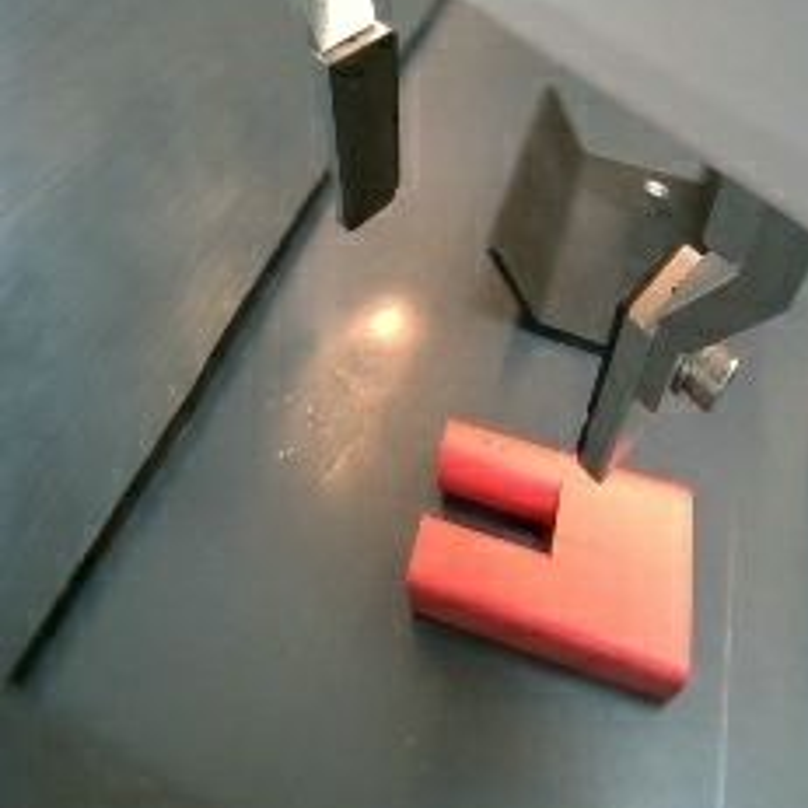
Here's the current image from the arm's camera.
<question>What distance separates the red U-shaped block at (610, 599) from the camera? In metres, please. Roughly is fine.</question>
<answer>about 0.19 m</answer>
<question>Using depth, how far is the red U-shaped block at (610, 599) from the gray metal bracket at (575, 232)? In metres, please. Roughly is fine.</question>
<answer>about 0.17 m</answer>
